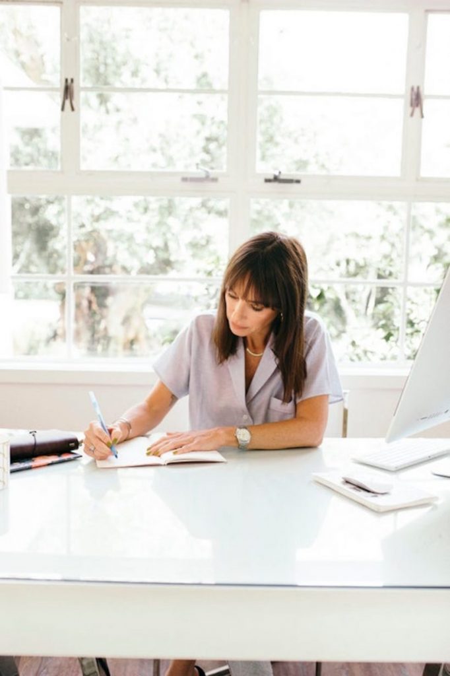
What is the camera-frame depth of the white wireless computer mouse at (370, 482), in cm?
142.8
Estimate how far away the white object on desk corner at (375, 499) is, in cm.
138.6
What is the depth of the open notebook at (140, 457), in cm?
160.6
